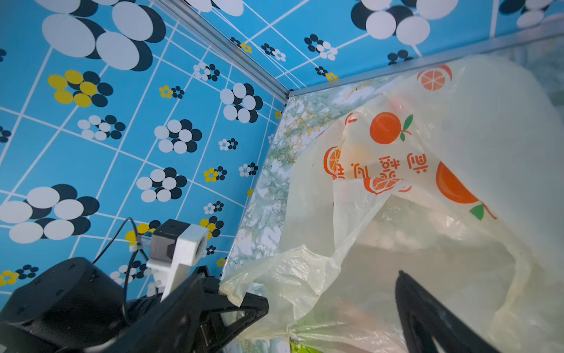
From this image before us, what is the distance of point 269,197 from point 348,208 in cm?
36.6

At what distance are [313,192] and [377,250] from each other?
133 millimetres

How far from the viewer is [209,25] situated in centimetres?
56.2

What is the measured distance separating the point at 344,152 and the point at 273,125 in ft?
1.664

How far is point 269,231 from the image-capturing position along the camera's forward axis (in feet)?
1.740

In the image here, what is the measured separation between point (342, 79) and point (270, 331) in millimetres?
537

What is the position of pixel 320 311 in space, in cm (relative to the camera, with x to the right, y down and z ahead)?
(2.8, 16.2, 24.4)

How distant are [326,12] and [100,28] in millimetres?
524

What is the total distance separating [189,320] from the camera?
0.082 metres

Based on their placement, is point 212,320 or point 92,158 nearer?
point 212,320

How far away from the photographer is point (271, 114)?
75.9cm

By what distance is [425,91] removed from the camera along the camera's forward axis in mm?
251

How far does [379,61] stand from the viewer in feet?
1.477

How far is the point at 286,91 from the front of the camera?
2.444ft

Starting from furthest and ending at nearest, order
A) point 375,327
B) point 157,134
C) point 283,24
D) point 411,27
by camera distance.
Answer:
point 157,134, point 283,24, point 411,27, point 375,327

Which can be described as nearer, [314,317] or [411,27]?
[314,317]

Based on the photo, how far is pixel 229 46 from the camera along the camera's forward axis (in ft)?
1.991

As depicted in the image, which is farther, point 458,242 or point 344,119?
point 344,119

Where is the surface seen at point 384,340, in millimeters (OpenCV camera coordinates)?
(88, 161, 200)

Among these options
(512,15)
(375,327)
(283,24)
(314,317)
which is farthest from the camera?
(283,24)

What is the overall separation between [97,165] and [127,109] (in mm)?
149

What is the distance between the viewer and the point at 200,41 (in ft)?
1.909

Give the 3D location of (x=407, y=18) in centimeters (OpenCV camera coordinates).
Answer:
(19.0, -25.0, 34.2)
